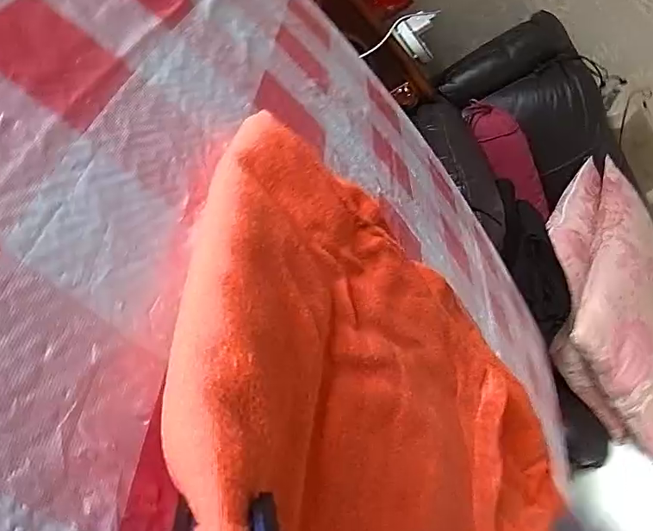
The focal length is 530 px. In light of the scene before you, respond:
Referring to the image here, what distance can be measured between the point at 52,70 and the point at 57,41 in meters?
0.02

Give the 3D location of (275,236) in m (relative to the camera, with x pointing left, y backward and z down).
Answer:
(0.019, -0.197, -0.011)

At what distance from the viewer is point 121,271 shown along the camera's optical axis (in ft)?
0.48

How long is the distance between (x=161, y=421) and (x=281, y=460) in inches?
1.38

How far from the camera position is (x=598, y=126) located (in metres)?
1.25

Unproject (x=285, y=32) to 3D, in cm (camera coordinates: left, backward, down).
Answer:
(2.4, -39.2, -18.6)

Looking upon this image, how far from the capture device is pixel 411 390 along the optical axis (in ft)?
0.77

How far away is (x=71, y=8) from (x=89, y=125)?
0.235 feet

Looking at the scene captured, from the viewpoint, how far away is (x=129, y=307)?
144 millimetres

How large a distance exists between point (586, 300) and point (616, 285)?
0.297 feet

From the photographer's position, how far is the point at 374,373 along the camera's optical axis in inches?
8.59

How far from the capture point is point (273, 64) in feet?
1.10

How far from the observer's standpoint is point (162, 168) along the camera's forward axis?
18.7cm

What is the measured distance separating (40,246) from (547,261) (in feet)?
3.39

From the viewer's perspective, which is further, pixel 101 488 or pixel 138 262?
pixel 138 262

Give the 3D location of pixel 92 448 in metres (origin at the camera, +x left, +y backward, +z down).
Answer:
(0.056, -0.113, 0.043)

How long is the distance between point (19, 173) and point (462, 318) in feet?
0.87

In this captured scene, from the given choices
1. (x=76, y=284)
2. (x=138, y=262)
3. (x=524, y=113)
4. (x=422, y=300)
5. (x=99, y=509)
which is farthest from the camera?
(x=524, y=113)

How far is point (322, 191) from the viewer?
242mm

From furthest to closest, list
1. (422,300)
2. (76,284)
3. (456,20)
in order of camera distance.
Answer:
(456,20), (422,300), (76,284)

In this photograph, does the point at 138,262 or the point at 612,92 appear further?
the point at 612,92

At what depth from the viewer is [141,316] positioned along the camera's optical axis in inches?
5.75
